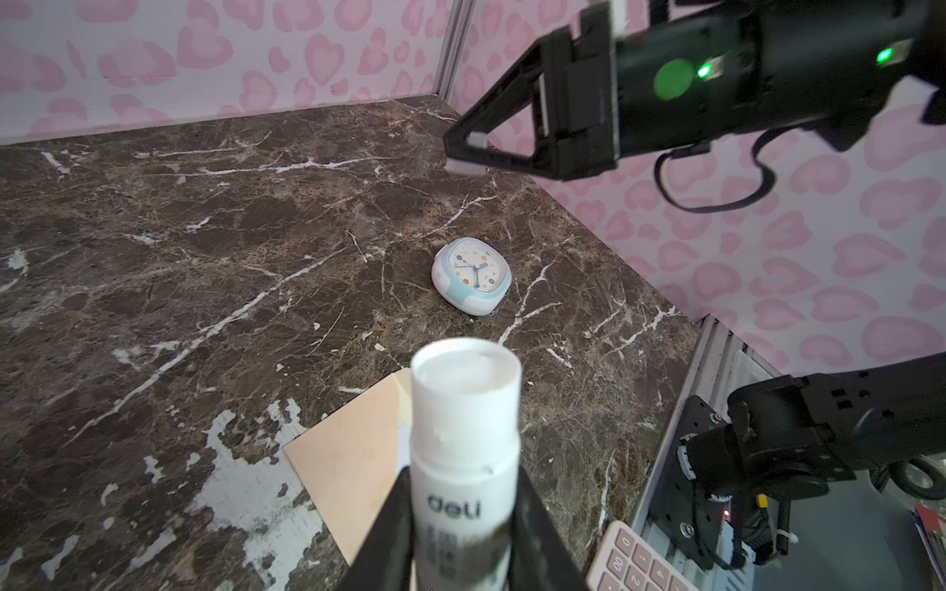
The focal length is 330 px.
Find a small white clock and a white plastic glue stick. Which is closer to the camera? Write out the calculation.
Small white clock: pixel (471, 274), depth ≈ 42.4 cm
White plastic glue stick: pixel (445, 495), depth ≈ 6.7 cm
Depths: 6.7 < 42.4
Closer to the camera: white plastic glue stick
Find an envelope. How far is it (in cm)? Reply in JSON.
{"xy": [350, 456], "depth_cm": 28.9}
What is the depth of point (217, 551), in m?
0.23
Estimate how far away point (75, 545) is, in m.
0.21
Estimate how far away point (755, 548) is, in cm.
36.4
